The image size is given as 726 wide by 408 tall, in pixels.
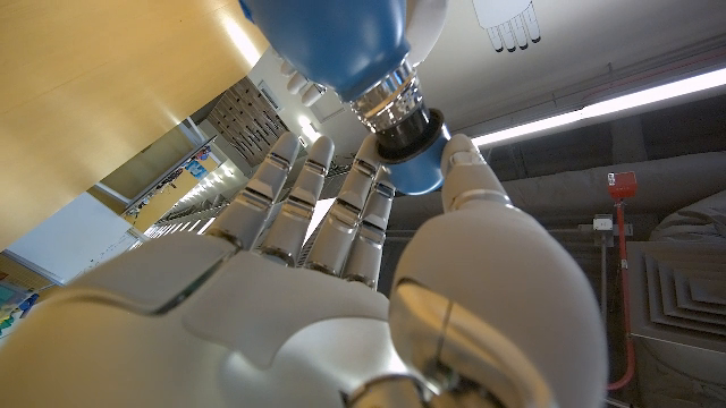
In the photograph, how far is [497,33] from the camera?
3091mm

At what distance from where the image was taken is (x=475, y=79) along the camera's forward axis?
11.163ft

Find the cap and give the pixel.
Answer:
(416, 169)

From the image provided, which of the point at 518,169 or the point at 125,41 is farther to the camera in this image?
the point at 518,169

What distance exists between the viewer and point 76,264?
100.98 inches

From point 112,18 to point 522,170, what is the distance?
3.962 m

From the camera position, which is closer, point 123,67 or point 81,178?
point 123,67

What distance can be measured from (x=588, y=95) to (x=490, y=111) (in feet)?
3.384

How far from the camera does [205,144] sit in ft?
10.521

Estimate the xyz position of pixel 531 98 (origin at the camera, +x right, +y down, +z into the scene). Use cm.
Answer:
(227.9, -136.2, 330.8)

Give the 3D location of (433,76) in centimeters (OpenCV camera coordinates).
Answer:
(106.7, -174.3, 355.0)

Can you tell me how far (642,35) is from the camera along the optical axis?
265.3cm

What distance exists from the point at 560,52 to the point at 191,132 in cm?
457.5

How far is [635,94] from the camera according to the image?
203.1cm

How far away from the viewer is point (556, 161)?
10.570 ft

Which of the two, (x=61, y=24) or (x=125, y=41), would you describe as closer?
(x=61, y=24)

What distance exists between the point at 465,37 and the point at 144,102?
363.9 cm

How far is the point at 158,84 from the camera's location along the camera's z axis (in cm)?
60.6
